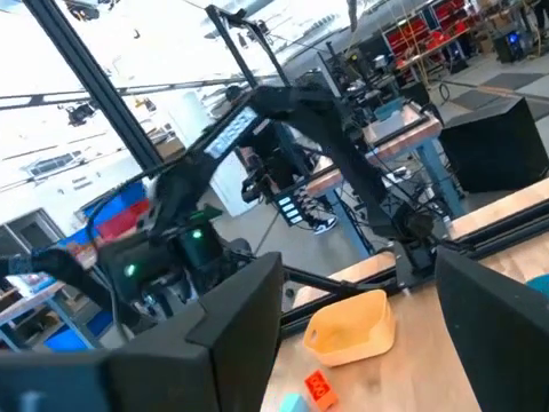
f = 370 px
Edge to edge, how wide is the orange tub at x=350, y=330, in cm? ~11.0 cm
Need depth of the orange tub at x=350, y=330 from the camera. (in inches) ~26.4 in
